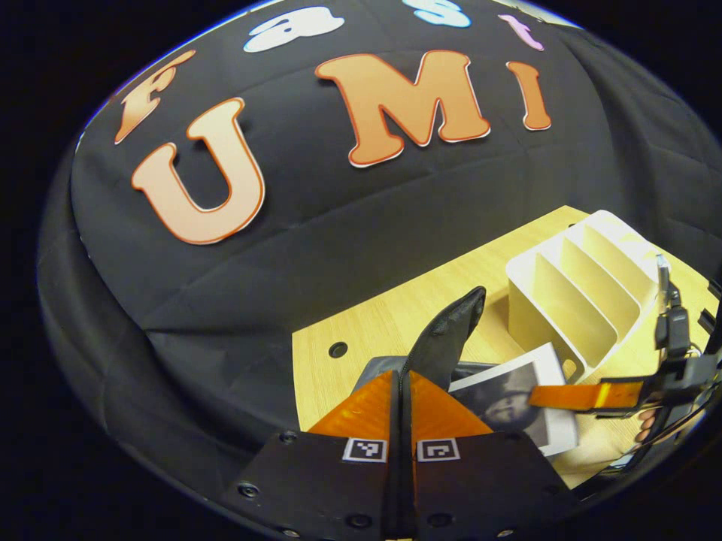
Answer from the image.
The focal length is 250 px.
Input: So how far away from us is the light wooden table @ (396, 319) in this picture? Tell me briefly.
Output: Relative to the camera, the light wooden table @ (396, 319) sits at a depth of 0.592 m.
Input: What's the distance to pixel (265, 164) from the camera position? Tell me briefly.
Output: Seen from the camera, pixel (265, 164) lies at a depth of 0.387 m.
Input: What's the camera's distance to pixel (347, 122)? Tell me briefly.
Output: In camera coordinates, pixel (347, 122) has a depth of 0.383 m.
